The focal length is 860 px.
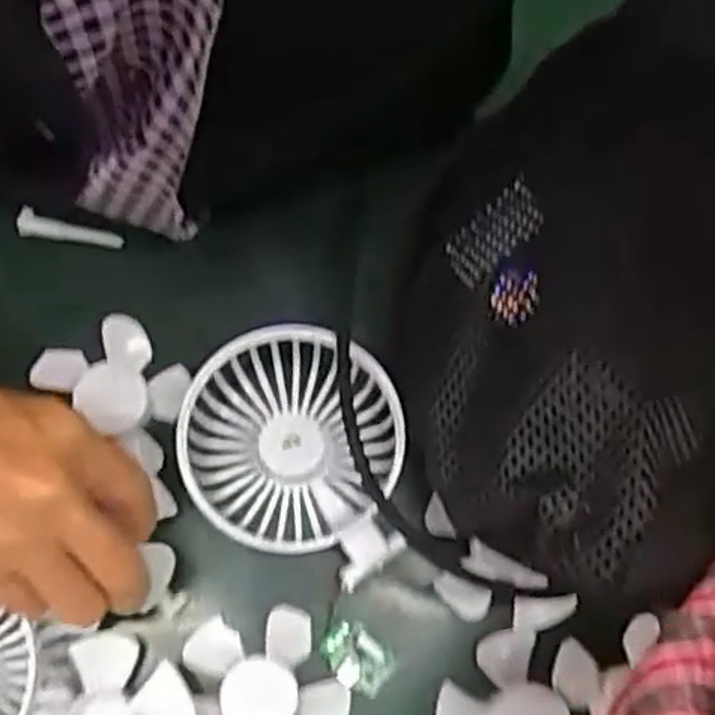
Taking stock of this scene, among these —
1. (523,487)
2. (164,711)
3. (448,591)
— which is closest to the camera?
(523,487)

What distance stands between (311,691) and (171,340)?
171mm

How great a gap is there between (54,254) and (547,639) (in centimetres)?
27.4

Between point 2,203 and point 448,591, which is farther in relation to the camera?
point 2,203

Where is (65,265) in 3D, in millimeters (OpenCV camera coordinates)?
(-134, -41, 397)

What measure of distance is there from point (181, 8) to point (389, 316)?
161 millimetres

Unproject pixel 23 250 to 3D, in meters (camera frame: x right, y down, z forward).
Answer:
(-0.151, -0.047, 0.391)

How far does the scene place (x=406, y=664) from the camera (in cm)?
34.8

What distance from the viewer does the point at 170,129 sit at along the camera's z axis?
298mm

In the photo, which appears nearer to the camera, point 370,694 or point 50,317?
point 370,694

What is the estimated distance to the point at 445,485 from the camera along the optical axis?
318 millimetres

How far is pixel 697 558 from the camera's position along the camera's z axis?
25.2 centimetres

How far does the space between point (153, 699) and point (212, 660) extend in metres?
0.029

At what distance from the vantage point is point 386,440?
0.353m

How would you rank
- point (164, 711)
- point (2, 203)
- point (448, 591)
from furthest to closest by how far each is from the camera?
point (2, 203) > point (448, 591) > point (164, 711)

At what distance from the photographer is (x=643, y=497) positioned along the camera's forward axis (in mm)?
252

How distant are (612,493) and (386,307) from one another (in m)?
0.156

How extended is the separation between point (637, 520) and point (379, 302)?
0.172 metres

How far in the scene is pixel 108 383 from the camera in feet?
1.199

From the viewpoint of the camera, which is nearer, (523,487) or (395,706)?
(523,487)

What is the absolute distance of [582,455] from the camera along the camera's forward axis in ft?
0.887

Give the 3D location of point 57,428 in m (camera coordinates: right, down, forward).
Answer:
(-0.098, 0.024, 0.278)

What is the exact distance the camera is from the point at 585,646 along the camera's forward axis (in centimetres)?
34.1
